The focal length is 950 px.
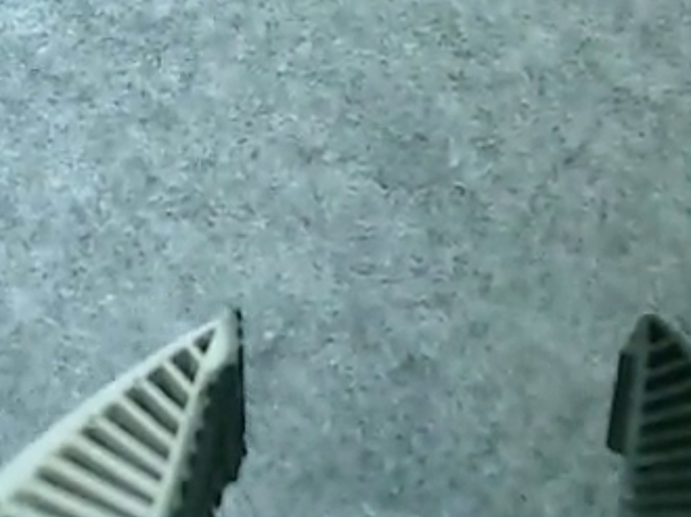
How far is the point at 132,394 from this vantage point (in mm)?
109

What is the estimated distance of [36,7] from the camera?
0.575 ft

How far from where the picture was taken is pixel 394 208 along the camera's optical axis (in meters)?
0.176

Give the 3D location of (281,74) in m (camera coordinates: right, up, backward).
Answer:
(-0.012, 0.035, -0.178)

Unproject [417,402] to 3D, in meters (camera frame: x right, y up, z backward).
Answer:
(0.013, -0.025, -0.172)

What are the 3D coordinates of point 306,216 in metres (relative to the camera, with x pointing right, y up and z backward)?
(-0.007, 0.008, -0.174)

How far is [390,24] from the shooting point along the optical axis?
0.597 ft

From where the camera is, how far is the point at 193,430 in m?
0.104

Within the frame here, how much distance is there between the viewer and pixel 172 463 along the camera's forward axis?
100 mm

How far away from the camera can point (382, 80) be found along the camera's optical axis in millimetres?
180

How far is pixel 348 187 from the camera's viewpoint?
6.93 inches

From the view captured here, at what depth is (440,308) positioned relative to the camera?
17.5 cm
